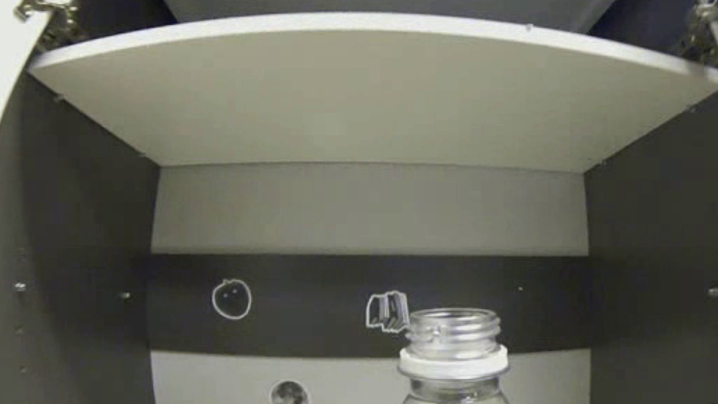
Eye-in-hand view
> Find the distance between the spot at [141, 131] and the camera. (in inches) A rough figure will do. Spell it out.
Fifteen inches.
> Quick one: depth of the spot at [619, 0] (inches)? A rough figure will do. Spell it out.
Fifteen inches.
> From where the camera stands, is the spot at [692, 181] or the spot at [427, 351] closer?
The spot at [427, 351].
> What distance is the spot at [420, 365] from the camera at (inches)? A rough figure will do. Spell it out.
Four inches.
> The spot at [484, 243] closer than 10 inches to the lens?
No.
> How far is the spot at [575, 362] from me, looking through this camera (inches)? A rough figure will do. Spell it out.
Sixteen inches.
